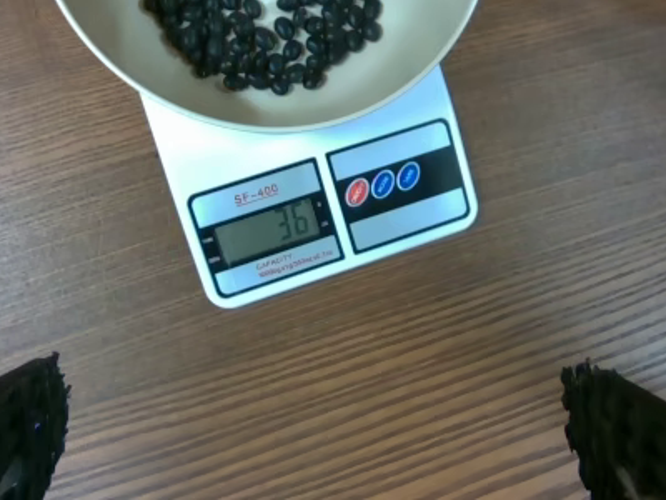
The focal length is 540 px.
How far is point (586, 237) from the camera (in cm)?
32.2
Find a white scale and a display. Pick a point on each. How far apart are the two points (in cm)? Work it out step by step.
White scale: pixel (303, 205), depth ≈ 27.9 cm
Display: pixel (252, 235), depth ≈ 27.7 cm
Offset in the image plane ≈ 3.0 cm
Depth offset = 27.9 - 27.7 = 0.2 cm
Distance = √(offset in the image plane² + depth offset²) = √(3.0² + 0.2²) = 3.0 cm
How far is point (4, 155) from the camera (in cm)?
27.8
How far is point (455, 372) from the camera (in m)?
0.311
